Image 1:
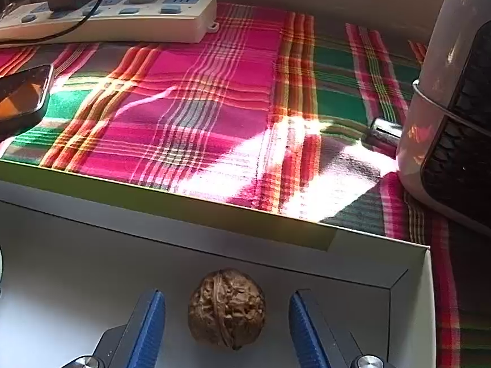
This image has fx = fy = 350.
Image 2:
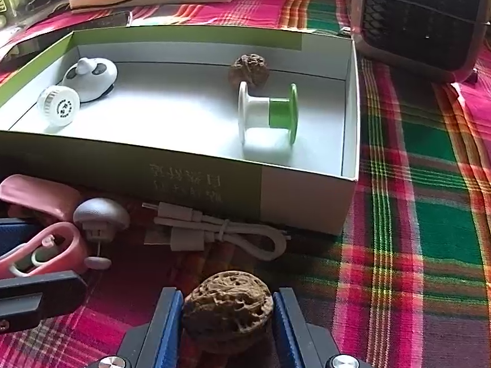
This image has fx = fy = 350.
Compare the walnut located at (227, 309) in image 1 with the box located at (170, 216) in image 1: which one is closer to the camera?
the walnut

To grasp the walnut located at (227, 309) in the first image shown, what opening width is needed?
0.03 m or so.

